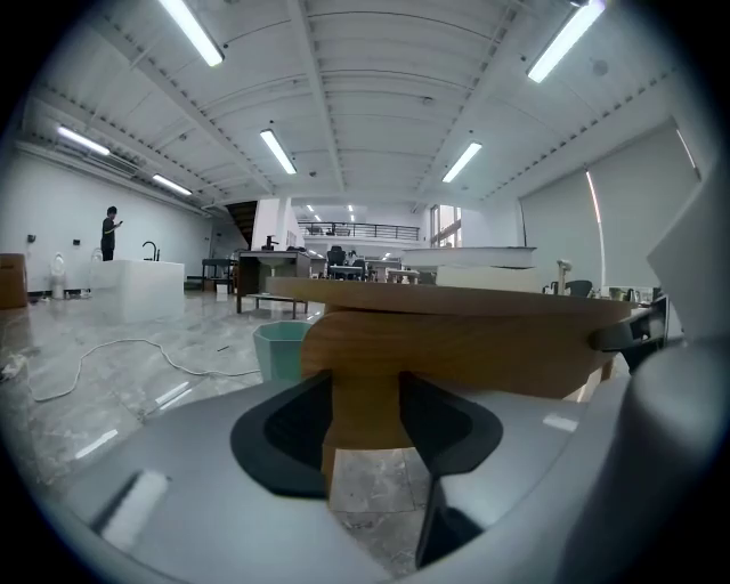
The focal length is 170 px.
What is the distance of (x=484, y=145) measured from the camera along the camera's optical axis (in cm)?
208.2

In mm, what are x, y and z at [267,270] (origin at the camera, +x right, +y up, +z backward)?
(-1249, 238, -2065)

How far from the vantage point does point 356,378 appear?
0.119 metres

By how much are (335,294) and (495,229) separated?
505.0 cm

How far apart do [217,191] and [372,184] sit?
426.6 centimetres

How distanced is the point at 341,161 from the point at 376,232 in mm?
2980

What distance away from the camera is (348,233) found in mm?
6004

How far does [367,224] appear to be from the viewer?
570.7 cm

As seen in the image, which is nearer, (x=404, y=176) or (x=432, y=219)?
(x=404, y=176)

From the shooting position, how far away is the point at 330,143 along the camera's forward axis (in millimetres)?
2333

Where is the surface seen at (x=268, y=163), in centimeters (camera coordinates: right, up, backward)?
(-206.5, 273.3, -297.8)

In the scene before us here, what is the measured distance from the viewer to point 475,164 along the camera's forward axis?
264.8cm

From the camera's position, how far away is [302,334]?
0.631 m

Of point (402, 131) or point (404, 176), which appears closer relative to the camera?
point (402, 131)

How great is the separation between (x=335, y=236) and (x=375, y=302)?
6.264 metres

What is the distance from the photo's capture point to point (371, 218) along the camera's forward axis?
568.1 centimetres

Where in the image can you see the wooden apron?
(480, 341)

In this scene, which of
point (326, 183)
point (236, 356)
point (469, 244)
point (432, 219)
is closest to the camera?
point (236, 356)
